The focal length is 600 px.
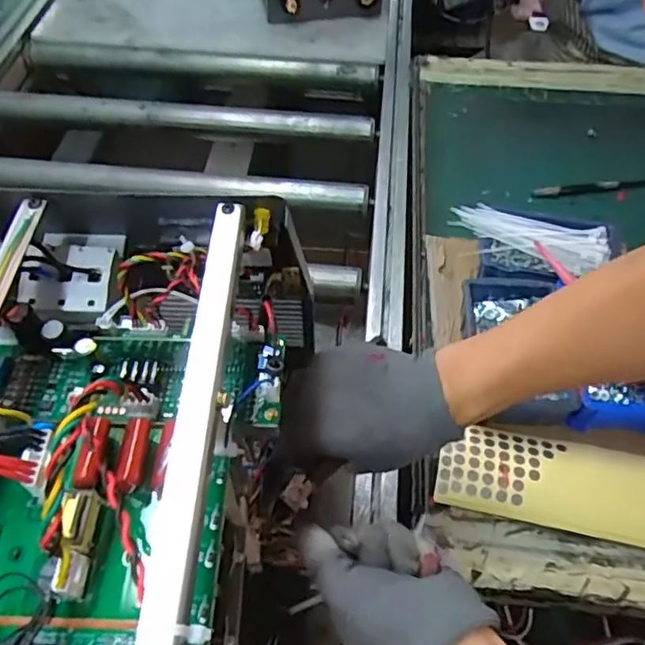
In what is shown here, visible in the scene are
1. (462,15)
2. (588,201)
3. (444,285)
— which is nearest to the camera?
(444,285)

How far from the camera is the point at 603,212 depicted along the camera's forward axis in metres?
0.755

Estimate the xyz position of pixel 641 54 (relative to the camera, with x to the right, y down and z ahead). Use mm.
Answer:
(559, -469, 1056)

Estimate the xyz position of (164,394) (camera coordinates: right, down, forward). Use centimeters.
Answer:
(-8.9, 4.1, 34.1)

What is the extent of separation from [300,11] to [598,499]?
0.885 metres

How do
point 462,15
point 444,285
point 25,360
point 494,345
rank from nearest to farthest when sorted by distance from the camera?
1. point 25,360
2. point 494,345
3. point 444,285
4. point 462,15

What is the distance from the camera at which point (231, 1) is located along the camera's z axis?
103.5cm

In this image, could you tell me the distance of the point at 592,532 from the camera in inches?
20.08

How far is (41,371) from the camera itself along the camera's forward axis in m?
0.346

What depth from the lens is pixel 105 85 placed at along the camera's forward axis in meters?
1.048

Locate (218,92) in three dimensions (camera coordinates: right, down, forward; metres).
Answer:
(-0.184, -0.409, 1.068)

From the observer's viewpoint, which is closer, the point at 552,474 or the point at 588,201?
the point at 552,474

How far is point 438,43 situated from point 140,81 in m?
1.048

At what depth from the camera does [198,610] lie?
264 mm

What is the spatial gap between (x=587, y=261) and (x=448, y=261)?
0.471 ft

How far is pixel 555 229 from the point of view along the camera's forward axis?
25.34 inches

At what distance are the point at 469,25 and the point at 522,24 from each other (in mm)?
217

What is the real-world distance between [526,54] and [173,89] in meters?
0.731

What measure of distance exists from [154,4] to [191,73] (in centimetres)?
14.5

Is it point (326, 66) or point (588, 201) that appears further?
point (326, 66)

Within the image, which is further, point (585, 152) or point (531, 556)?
point (585, 152)

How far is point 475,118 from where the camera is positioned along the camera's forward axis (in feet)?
2.777

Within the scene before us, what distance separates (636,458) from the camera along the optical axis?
0.548m
